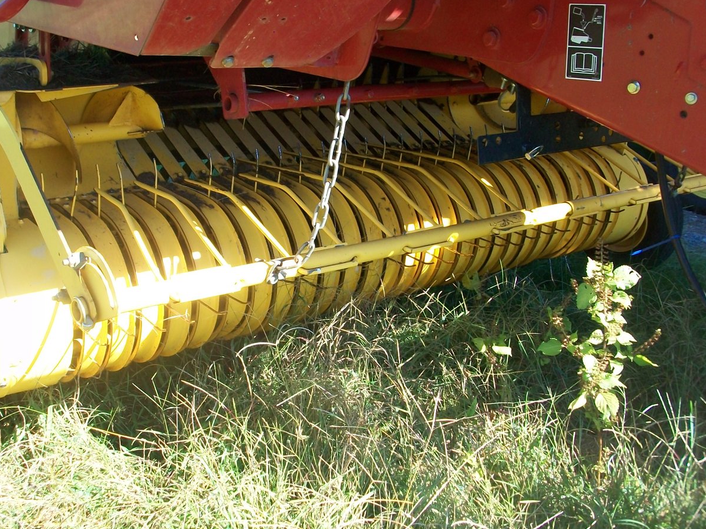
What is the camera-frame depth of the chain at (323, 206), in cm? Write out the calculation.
Edges: (350, 81), (269, 283)
True size parallel to the image plane ≈ 40.8 cm
Apparent size = √((350 - 269)² + (283 - 81)²) = 218 px
Focal length ≈ 880 px
Distance = focal length × true size / apparent size = 880 × 40.8 / 218 = 164.7 cm
